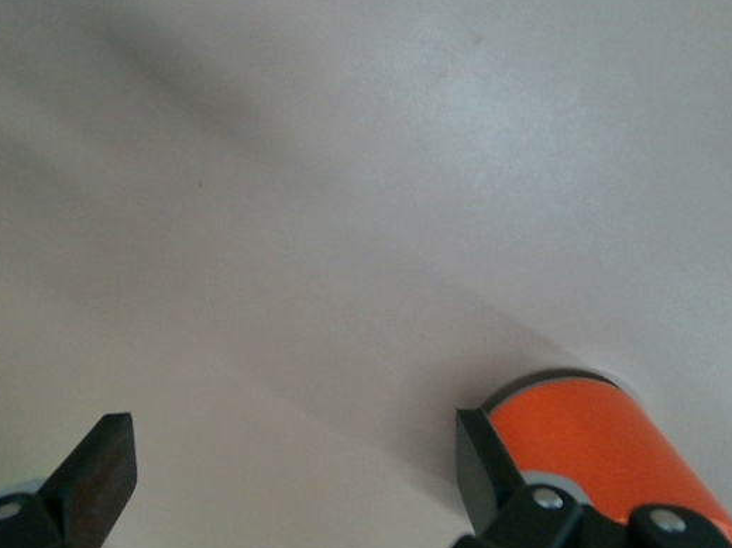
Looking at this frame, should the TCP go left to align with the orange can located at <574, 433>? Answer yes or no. No.
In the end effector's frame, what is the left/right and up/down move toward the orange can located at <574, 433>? Right: 211 millimeters; down: 145 millimeters.
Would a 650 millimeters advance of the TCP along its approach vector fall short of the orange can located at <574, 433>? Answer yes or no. No.
